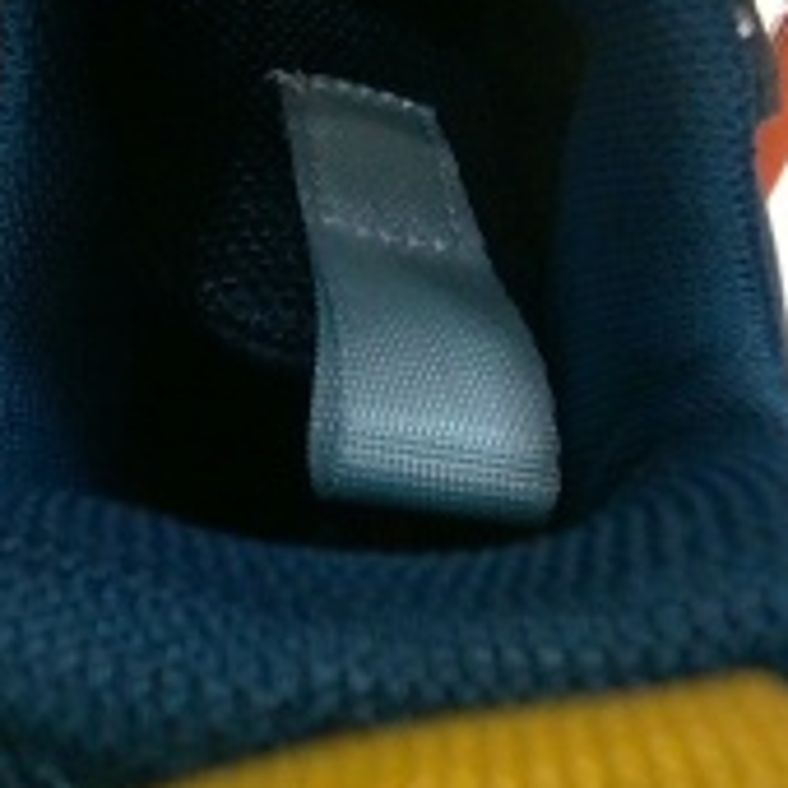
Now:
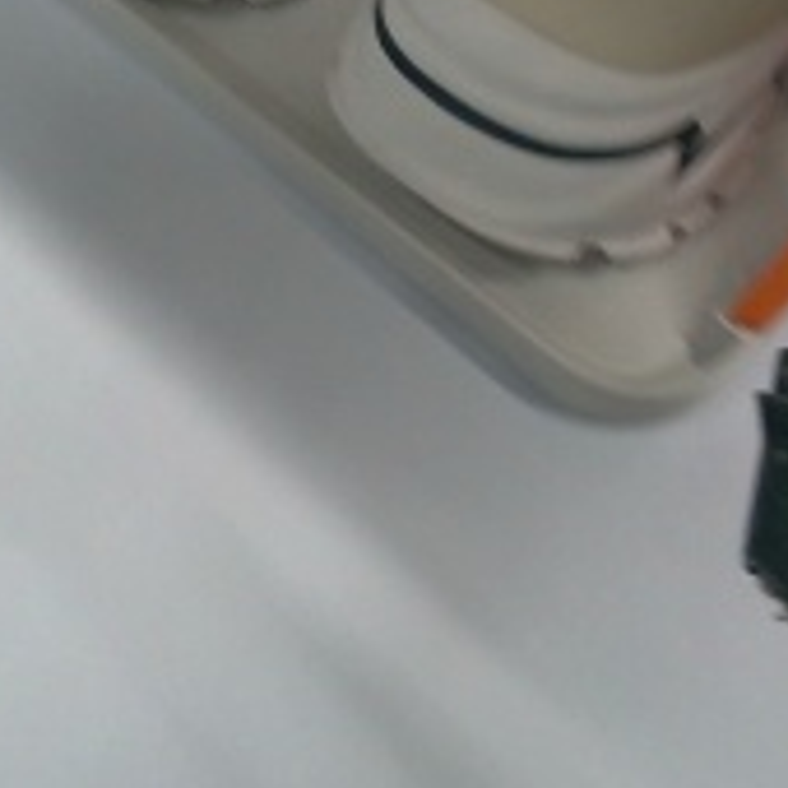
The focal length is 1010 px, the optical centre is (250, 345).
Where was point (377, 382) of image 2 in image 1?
hidden
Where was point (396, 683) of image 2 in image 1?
out of view
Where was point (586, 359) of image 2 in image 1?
hidden
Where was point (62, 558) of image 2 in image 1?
out of view
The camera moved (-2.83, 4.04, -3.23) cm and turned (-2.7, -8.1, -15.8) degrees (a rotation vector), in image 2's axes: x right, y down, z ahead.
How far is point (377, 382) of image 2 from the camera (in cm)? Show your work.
In image 1: hidden, so can't triangulate
Estimated depth ≈ 19.3 cm
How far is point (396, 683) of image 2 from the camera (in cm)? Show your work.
In image 1: out of view, so can't triangulate
Estimated depth ≈ 16.4 cm
